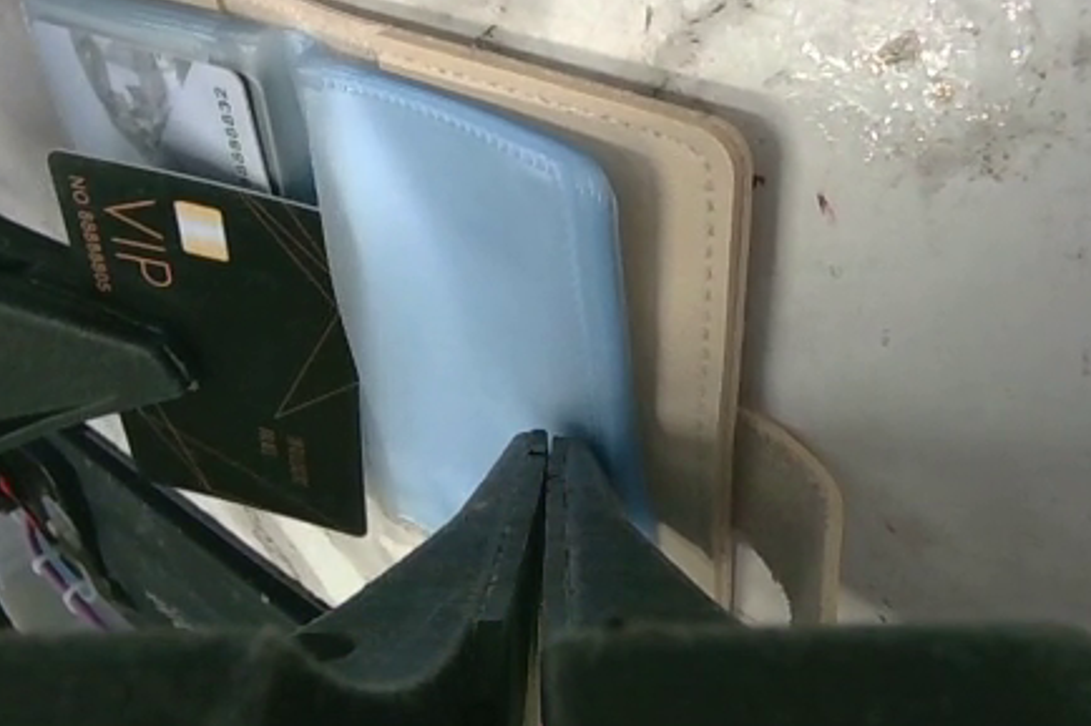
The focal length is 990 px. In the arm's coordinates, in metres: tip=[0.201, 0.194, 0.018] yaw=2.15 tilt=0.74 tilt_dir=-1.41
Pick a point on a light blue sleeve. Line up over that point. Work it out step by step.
Light blue sleeve: at (471, 297)
Spot straight below the gripper: (593, 426)
Offset right in the picture ≈ -0.014 m
Offset up in the picture ≈ 0.022 m
Picture right, in the arm's axes = (cos(yaw), sin(yaw)) = (cos(2.15), sin(2.15)) = (-0.547, 0.837)
Picture up, in the arm's axes = (-sin(yaw), cos(yaw)) = (-0.837, -0.547)
Move = offset right × picture right + offset up × picture up = -0.014 × (-0.547, 0.837) + 0.022 × (-0.837, -0.547) = (-0.011, -0.024) m
New position = tip + move = (0.201, 0.194) + (-0.011, -0.024) = (0.190, 0.170) m
Distance to move = √((-0.011)² + (-0.024)²) = 0.026 m
Already lined up (within 0.02 m)? 0.026 ≥ 0.02, so no
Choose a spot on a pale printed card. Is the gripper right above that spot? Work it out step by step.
Pale printed card: at (157, 96)
Spot straight below the gripper: (593, 426)
Offset right in the picture ≈ -0.079 m
Offset up in the picture ≈ 0.041 m
Picture right, in the arm's axes = (cos(yaw), sin(yaw)) = (cos(2.15), sin(2.15)) = (-0.547, 0.837)
Picture up, in the arm's axes = (-sin(yaw), cos(yaw)) = (-0.837, -0.547)
Move = offset right × picture right + offset up × picture up = -0.079 × (-0.547, 0.837) + 0.041 × (-0.837, -0.547) = (0.009, -0.089) m
New position = tip + move = (0.201, 0.194) + (0.009, -0.089) = (0.210, 0.105) m
Distance to move = √(0.009² + (-0.089)²) = 0.089 m
Lined up (within 0.02 m)? 0.089 ≥ 0.02, so no
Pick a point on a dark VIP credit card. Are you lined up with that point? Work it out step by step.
Dark VIP credit card: at (245, 360)
Spot straight below the gripper: (593, 426)
Offset right in the picture ≈ -0.069 m
Offset up in the picture ≈ -0.007 m (measured in the arm's xy plane; from this camera angle, the point appears above the landing spot)
Picture right, in the arm's axes = (cos(yaw), sin(yaw)) = (cos(2.15), sin(2.15)) = (-0.547, 0.837)
Picture up, in the arm's axes = (-sin(yaw), cos(yaw)) = (-0.837, -0.547)
Move = offset right × picture right + offset up × picture up = -0.069 × (-0.547, 0.837) + (-0.007) × (-0.837, -0.547) = (0.044, -0.054) m
New position = tip + move = (0.201, 0.194) + (0.044, -0.054) = (0.245, 0.140) m
Distance to move = √(0.044² + (-0.054)²) = 0.070 m
Lined up (within 0.02 m)? 0.070 ≥ 0.02, so no
